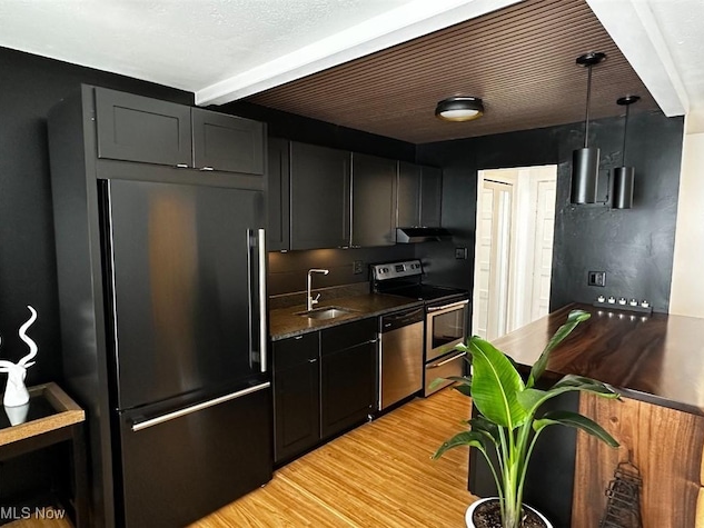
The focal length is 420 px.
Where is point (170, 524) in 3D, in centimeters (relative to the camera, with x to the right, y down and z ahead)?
(-94, 136, 218)

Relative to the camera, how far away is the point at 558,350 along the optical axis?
2.25 meters

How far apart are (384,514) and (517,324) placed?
3432 mm

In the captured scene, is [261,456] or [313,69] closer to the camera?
[313,69]

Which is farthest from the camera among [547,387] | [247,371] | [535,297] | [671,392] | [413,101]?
[535,297]

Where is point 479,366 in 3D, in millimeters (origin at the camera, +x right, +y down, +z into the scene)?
(493, 394, 1607)

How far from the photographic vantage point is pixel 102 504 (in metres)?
1.99

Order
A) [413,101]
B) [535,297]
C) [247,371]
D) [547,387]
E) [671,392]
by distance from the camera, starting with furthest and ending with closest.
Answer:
[535,297], [413,101], [247,371], [547,387], [671,392]

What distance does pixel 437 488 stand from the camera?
2583 millimetres

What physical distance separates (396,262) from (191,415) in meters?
2.67

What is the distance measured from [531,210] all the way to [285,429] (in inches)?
147

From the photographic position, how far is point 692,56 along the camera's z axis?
2.07 meters

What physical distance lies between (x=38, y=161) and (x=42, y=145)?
0.30 feet

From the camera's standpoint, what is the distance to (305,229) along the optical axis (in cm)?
312

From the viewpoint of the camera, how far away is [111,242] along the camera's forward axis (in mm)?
1900

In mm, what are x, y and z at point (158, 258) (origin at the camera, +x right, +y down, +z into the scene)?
(-943, -27, 2037)

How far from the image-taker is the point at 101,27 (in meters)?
1.85

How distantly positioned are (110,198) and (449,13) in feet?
5.28

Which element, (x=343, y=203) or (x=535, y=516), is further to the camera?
(x=343, y=203)

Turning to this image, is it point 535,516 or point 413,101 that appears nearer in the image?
point 535,516

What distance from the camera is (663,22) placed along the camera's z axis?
172 centimetres

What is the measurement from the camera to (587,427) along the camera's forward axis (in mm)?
1516

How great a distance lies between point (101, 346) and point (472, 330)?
11.5 ft
